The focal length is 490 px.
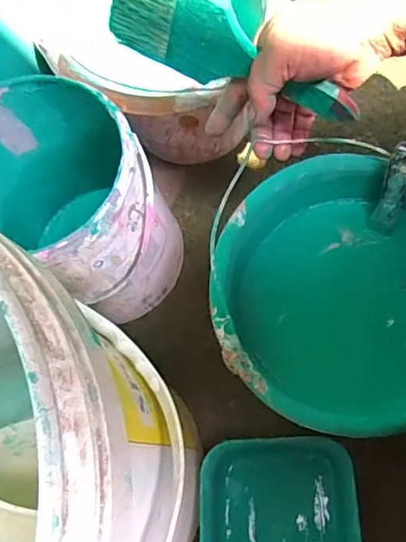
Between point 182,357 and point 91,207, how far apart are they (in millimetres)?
245

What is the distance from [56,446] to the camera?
17.8 centimetres

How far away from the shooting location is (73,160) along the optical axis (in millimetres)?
619

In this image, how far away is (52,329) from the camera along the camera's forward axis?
213 millimetres

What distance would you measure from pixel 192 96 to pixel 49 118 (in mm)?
157

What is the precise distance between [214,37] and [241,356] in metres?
0.23

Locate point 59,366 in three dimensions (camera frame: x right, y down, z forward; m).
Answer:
(-0.054, 0.039, 0.205)

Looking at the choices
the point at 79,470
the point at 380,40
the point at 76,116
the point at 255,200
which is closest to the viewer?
the point at 79,470

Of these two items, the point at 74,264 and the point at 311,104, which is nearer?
the point at 311,104

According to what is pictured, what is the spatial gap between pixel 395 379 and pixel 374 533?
0.19m

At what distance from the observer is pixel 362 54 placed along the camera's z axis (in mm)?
340

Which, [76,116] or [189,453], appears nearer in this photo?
[189,453]

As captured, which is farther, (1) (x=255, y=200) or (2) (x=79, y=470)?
(1) (x=255, y=200)

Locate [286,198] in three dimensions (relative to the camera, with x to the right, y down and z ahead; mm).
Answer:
(82, -66, 463)

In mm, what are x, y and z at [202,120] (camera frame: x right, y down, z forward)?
(5, -159, 557)

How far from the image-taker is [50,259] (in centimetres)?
42.3

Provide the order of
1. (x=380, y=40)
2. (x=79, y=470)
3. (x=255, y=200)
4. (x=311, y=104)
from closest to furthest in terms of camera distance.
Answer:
(x=79, y=470)
(x=380, y=40)
(x=311, y=104)
(x=255, y=200)

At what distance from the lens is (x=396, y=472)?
0.48 metres

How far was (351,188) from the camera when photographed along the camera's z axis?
46.4 cm

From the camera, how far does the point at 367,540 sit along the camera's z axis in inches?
18.14

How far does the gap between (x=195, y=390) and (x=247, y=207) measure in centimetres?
22.0

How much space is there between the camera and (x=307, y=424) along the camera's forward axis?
14.88 inches

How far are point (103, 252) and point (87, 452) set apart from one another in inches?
11.13
